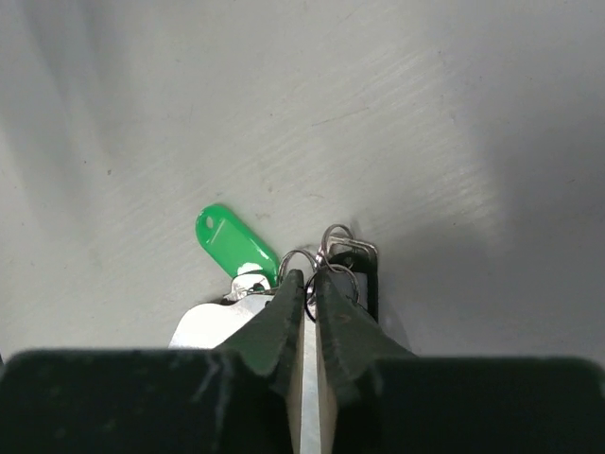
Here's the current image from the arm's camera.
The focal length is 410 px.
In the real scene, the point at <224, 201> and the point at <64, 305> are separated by 13 cm, point to point.
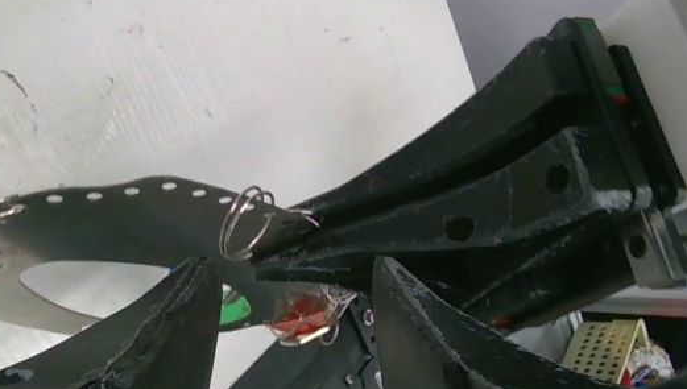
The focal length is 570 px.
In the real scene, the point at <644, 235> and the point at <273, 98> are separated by 33 cm, point to point.
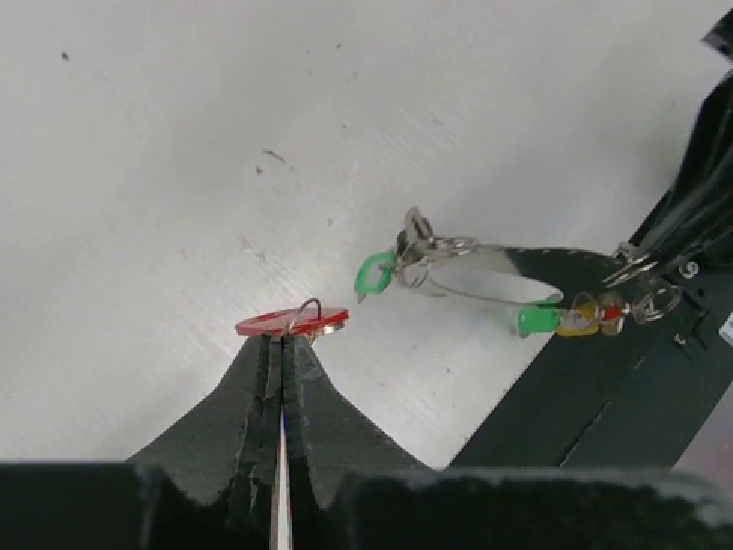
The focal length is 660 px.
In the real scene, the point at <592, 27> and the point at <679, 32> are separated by 8 cm, point to point.
